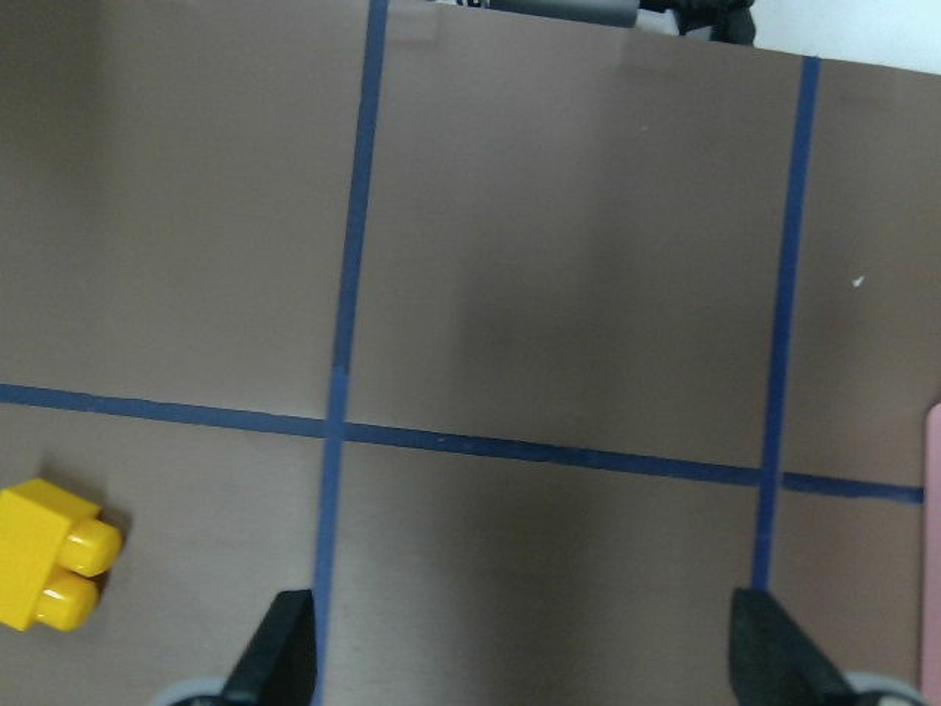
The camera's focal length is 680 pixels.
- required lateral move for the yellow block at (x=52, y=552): Left.
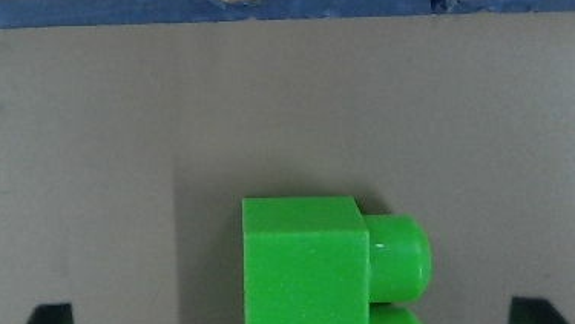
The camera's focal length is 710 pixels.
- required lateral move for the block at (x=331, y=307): Right.
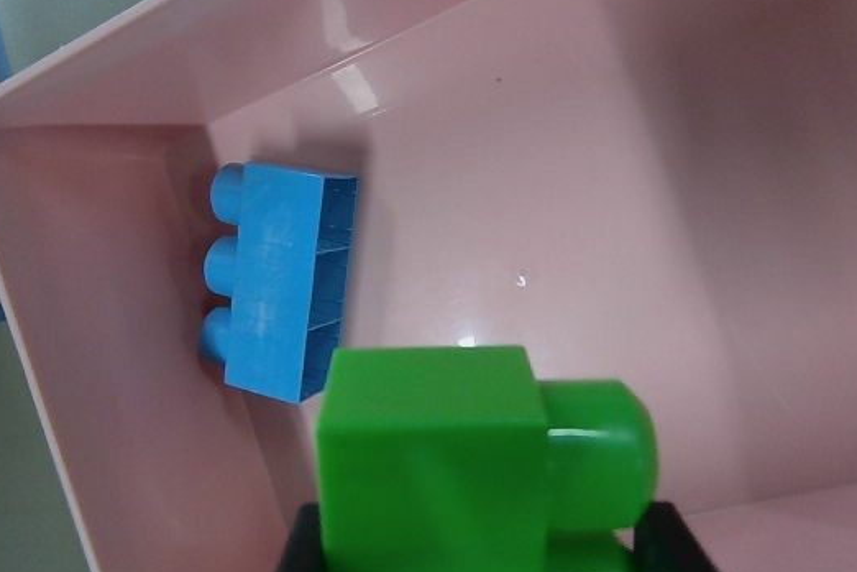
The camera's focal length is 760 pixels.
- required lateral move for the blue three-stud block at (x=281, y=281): Left.
